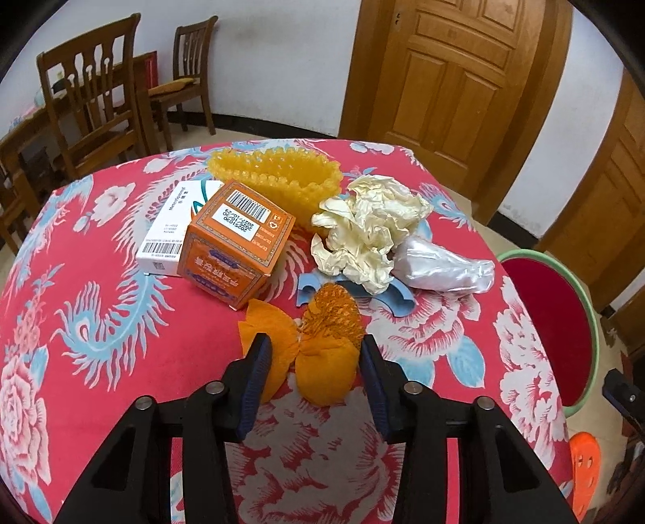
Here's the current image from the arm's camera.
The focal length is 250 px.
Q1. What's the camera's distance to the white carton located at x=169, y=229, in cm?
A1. About 15.3cm.

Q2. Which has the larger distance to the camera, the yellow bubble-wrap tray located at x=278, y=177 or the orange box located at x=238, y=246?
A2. The yellow bubble-wrap tray is deeper.

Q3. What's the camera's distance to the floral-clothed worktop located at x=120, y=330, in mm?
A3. That's 124mm.

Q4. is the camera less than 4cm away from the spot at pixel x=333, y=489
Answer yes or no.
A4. no

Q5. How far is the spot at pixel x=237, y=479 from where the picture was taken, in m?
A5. The camera is 0.089m from the spot at pixel x=237, y=479.

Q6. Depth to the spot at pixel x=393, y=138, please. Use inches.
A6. The depth is 50.8in.

